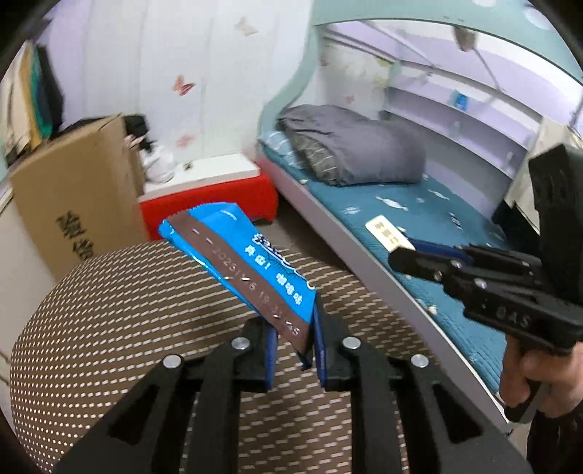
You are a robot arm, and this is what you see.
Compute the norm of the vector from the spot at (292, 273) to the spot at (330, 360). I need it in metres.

~0.048 metres

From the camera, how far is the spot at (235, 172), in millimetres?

~1169 millimetres

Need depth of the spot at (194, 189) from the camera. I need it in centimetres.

~107.9 centimetres

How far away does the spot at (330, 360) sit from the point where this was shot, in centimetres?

~7.1 centimetres

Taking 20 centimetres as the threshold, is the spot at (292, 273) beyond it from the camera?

No

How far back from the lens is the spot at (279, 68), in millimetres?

~1116 millimetres

